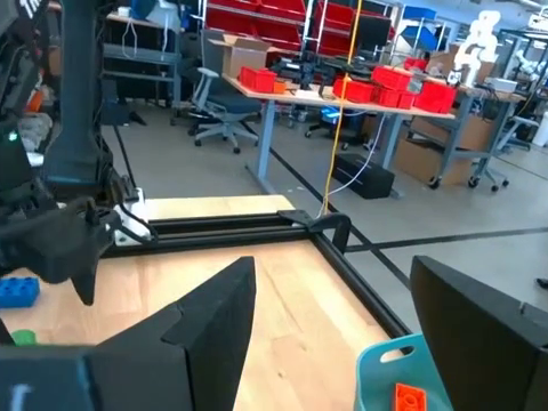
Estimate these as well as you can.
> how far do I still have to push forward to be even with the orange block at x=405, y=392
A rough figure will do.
Around 194mm forward.
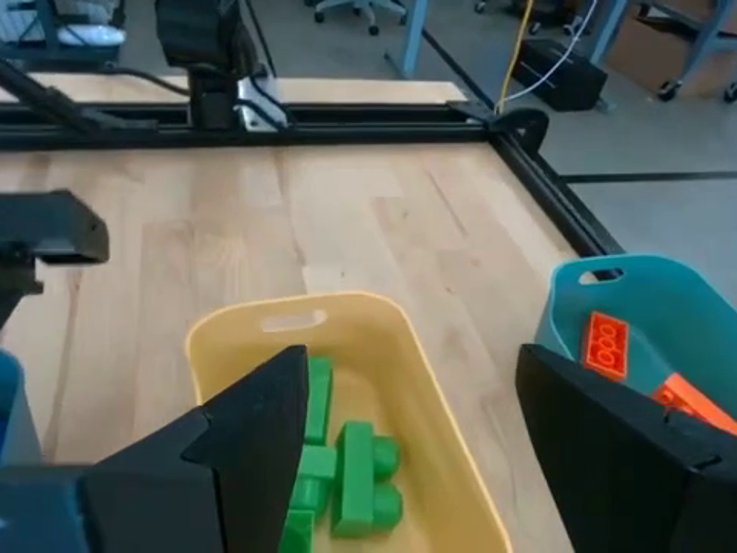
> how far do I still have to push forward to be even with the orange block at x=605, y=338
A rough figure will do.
Around 273mm forward.
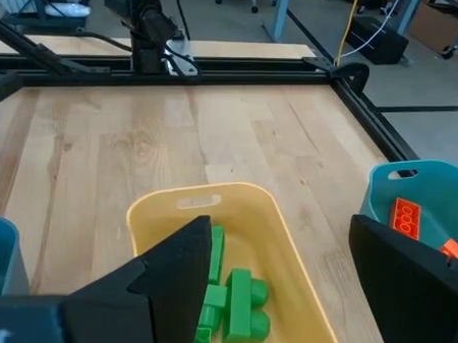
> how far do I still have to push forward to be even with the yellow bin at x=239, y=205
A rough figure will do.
Around 219mm forward.
